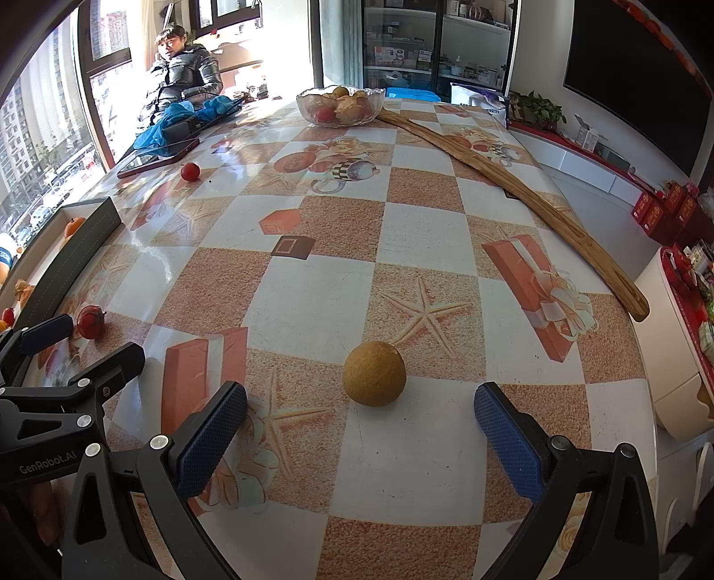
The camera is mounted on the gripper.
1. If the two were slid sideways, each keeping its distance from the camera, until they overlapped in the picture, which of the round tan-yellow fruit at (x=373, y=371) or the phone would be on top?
The round tan-yellow fruit
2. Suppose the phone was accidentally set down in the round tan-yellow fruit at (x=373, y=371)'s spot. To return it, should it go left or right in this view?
Left
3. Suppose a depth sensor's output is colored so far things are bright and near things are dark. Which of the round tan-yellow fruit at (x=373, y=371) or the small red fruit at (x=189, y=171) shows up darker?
The round tan-yellow fruit
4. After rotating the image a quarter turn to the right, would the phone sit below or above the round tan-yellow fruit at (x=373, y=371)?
Above
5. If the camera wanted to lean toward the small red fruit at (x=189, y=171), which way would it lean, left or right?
Left
